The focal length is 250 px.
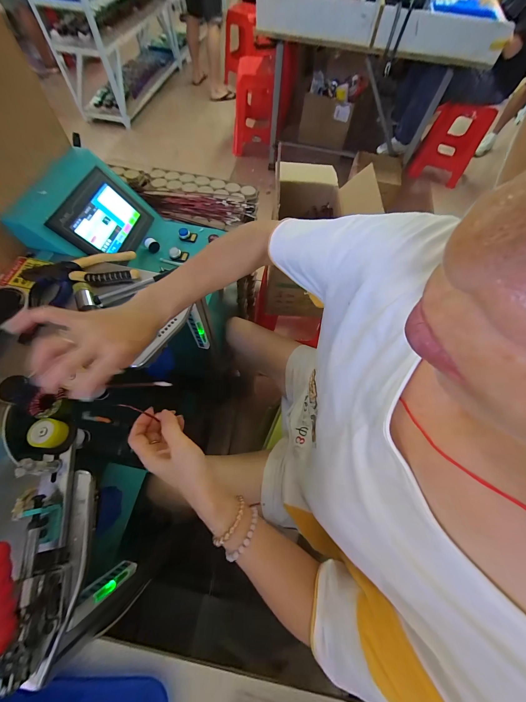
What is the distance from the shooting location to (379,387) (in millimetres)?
222

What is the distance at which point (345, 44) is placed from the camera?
138.1 cm

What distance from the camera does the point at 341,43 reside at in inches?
53.84

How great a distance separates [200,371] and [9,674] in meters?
0.816

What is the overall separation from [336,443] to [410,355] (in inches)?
5.89

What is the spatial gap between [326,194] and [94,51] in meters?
2.270

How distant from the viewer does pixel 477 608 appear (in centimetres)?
14.1

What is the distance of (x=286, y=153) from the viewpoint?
1.927 m

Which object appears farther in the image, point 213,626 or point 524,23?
point 524,23

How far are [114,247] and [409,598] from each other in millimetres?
725

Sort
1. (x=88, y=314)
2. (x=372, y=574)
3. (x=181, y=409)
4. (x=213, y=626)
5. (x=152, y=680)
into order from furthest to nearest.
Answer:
(x=181, y=409)
(x=213, y=626)
(x=152, y=680)
(x=88, y=314)
(x=372, y=574)

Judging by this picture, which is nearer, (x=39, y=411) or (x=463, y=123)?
(x=39, y=411)

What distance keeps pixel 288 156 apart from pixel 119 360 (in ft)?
7.558

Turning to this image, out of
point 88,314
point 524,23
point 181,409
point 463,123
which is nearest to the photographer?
point 88,314

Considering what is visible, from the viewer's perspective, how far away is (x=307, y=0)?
45.47 inches

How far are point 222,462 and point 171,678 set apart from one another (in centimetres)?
30.1

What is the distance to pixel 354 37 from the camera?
131.2 cm

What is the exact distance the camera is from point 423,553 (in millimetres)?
171

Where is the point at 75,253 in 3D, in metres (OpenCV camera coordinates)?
(-0.382, -0.198, 0.509)

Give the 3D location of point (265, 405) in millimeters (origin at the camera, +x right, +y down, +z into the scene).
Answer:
(9, 241, 1109)

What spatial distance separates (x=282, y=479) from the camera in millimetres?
530

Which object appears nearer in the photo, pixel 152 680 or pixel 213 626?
pixel 152 680

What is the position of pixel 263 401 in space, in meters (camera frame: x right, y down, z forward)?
(0.003, 0.226, 1.112)
